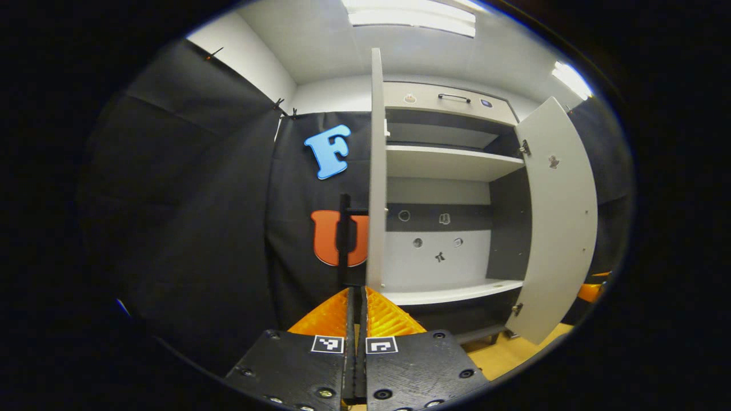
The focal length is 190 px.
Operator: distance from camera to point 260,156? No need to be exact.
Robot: 0.73 m.
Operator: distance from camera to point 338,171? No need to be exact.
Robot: 0.89 m.
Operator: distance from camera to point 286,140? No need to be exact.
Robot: 0.90 m.
